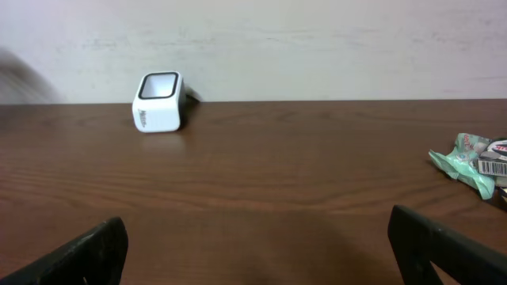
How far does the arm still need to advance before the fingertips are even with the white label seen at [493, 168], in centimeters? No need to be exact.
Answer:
20 cm
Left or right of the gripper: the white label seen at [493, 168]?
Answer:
Right
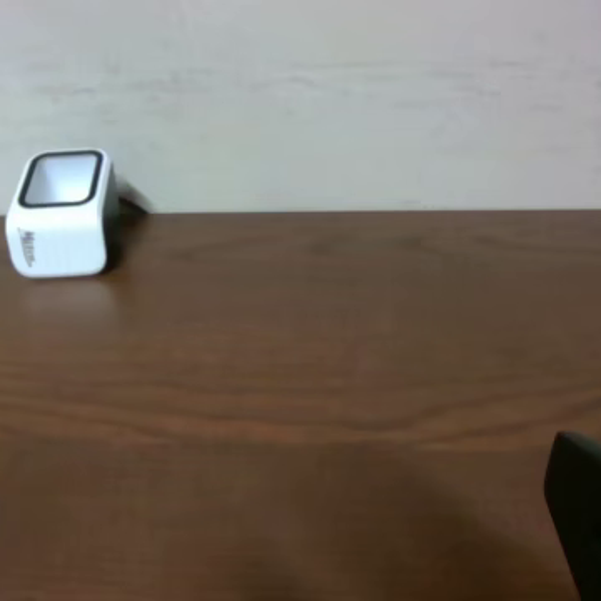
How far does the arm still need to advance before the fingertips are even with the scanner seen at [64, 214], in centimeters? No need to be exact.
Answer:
40 cm
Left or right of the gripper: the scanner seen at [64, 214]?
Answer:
Left
